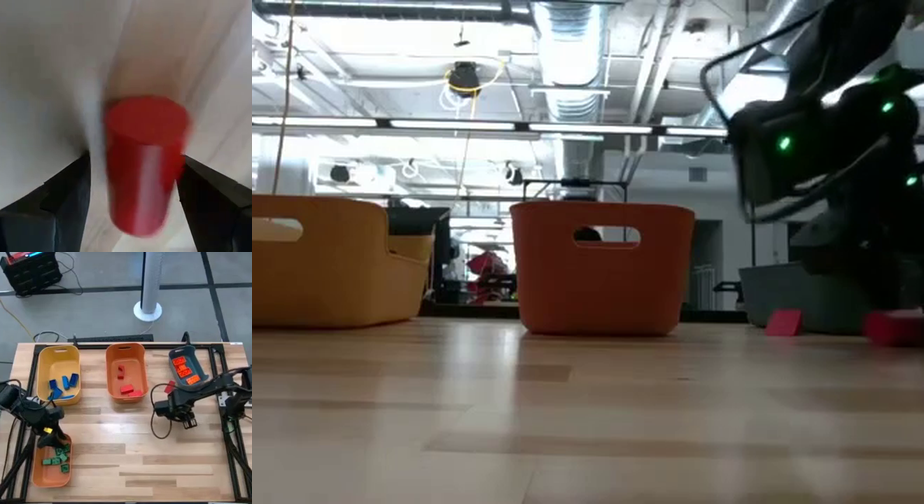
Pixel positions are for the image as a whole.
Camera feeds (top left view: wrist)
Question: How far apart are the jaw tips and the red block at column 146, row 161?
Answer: 3.1 cm

